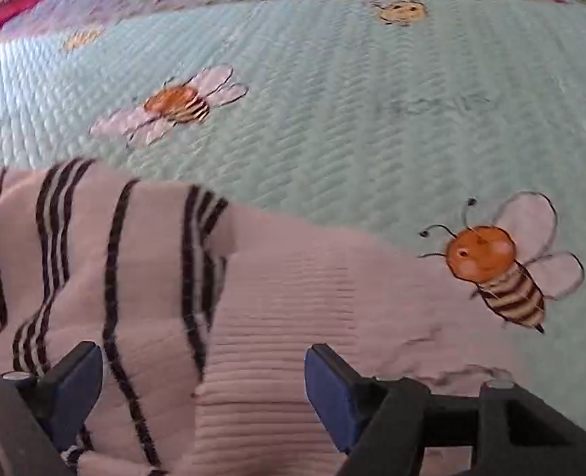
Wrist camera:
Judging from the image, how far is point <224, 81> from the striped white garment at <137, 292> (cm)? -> 40.2 centimetres
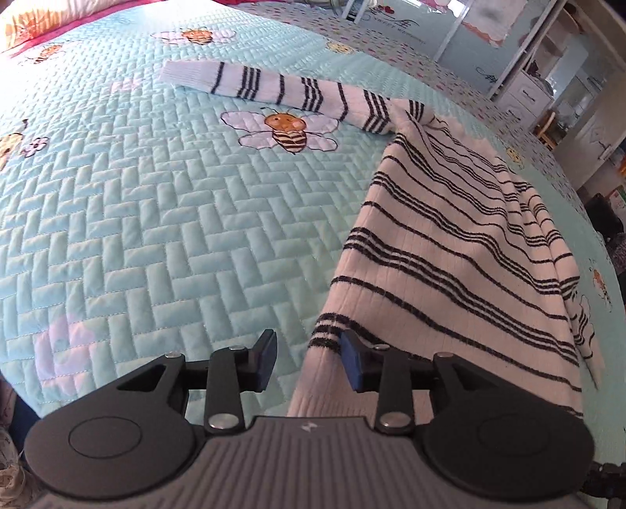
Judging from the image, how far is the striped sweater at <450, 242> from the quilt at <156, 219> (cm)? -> 26.4 centimetres
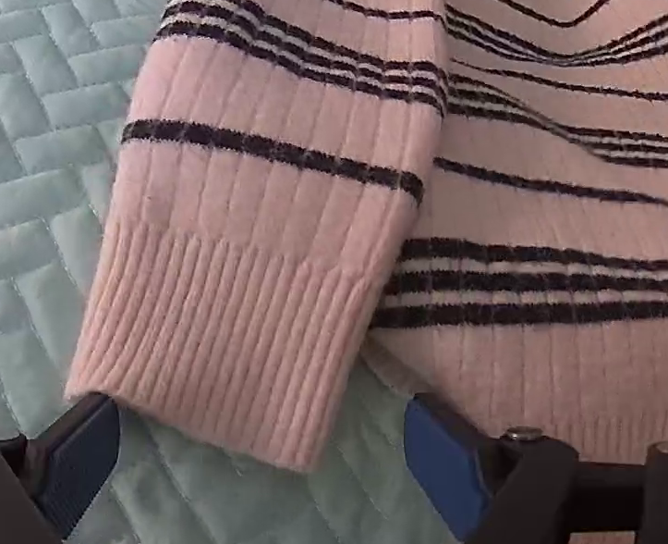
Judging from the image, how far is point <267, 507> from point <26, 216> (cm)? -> 10.8 centimetres
